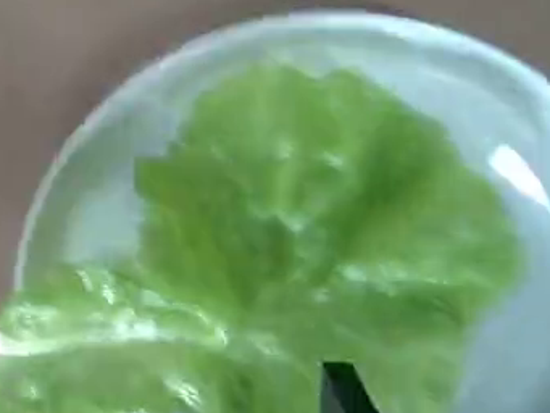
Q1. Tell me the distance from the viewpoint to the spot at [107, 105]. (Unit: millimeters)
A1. approx. 179 millimeters

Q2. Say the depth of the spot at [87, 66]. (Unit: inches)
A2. approx. 7.1 inches

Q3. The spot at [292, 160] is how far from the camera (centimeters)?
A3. approx. 17.9 centimeters

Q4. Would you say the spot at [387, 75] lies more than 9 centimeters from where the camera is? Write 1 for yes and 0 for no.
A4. 1

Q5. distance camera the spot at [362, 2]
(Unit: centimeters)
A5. approx. 17.7 centimeters

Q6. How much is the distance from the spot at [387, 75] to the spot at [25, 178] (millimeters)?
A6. approx. 113 millimeters

